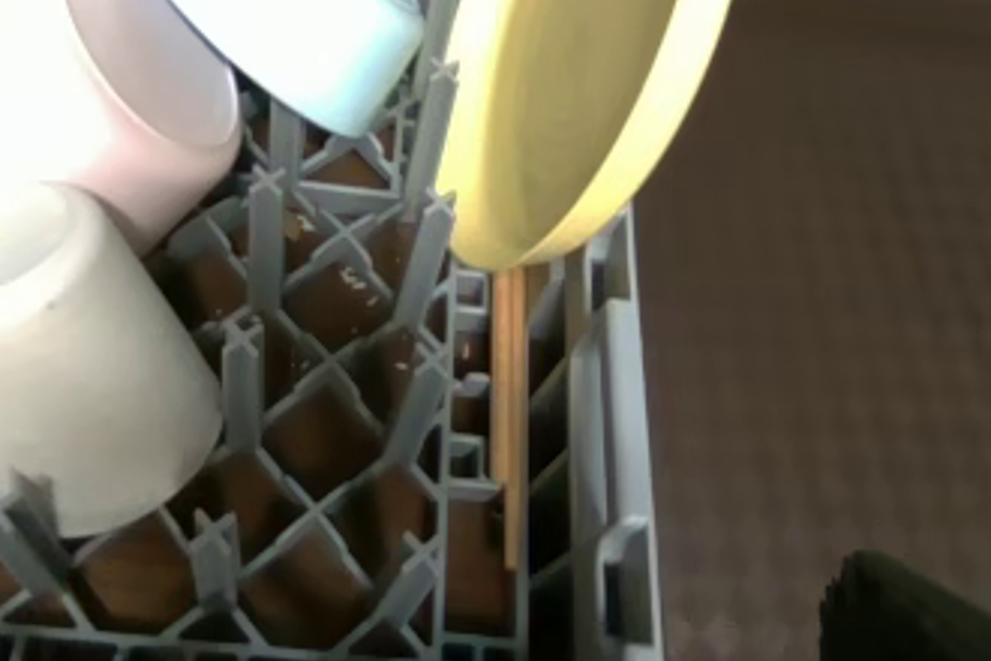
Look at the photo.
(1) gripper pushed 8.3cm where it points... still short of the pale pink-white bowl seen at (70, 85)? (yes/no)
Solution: yes
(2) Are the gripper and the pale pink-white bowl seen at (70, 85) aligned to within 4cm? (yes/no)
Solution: no
